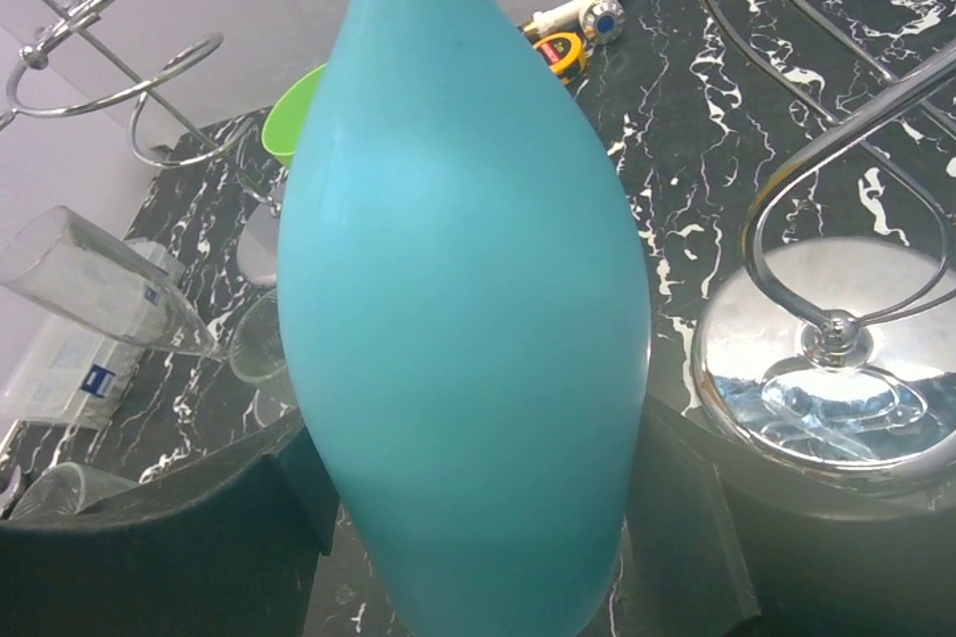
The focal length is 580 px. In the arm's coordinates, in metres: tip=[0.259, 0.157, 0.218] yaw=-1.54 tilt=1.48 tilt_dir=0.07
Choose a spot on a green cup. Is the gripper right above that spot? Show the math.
Green cup: at (284, 122)
Spot straight below the gripper: (639, 555)
Offset right in the image ≈ -0.153 m
Offset up in the image ≈ 0.250 m
Image right, in the arm's axes = (cos(yaw), sin(yaw)) = (cos(-1.54), sin(-1.54)) = (0.031, -1.000)
Image up, in the arm's axes = (-sin(yaw), cos(yaw)) = (1.000, 0.031)
Move = offset right × image right + offset up × image up = -0.153 × (0.031, -1.000) + 0.250 × (1.000, 0.031) = (0.245, 0.161) m
New position = tip + move = (0.259, 0.157) + (0.245, 0.161) = (0.504, 0.318) m
Length of the move = √(0.245² + 0.161²) = 0.293 m
Lined up (within 0.02 m)? 0.293 ≥ 0.02, so no
